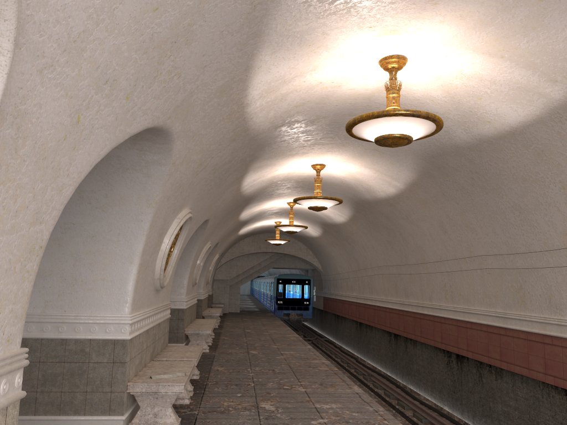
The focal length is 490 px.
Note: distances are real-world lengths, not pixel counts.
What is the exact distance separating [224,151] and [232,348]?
22.8 ft

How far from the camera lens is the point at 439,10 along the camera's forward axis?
431 centimetres

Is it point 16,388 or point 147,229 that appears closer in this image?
point 16,388

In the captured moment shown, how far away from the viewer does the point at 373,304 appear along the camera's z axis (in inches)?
621

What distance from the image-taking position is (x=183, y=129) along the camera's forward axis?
4.38 m

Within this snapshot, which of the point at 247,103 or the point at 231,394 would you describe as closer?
the point at 247,103

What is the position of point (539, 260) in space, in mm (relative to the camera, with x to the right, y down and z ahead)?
(3677, 697, 7066)

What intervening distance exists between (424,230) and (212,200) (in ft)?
15.3

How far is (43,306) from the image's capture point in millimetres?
5222

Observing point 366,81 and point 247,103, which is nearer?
point 247,103

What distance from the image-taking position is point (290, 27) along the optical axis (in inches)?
159

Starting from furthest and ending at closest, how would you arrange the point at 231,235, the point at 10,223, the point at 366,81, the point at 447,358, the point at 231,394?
the point at 231,235 > the point at 447,358 > the point at 231,394 > the point at 366,81 > the point at 10,223

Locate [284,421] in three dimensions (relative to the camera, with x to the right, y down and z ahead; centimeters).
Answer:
(1, 245, 575)

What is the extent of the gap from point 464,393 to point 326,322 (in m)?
14.8

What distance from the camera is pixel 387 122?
4.84m

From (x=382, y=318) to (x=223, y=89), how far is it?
39.0 ft

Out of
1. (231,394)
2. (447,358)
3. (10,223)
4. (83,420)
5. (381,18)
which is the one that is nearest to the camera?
(10,223)

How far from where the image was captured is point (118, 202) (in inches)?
201

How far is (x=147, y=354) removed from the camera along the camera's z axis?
6.45 meters

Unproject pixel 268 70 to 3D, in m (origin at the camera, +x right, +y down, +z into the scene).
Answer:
(-0.15, -1.35, 4.68)

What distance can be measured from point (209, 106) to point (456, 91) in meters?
3.03

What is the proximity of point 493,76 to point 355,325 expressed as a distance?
47.5 feet

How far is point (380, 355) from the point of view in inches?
602
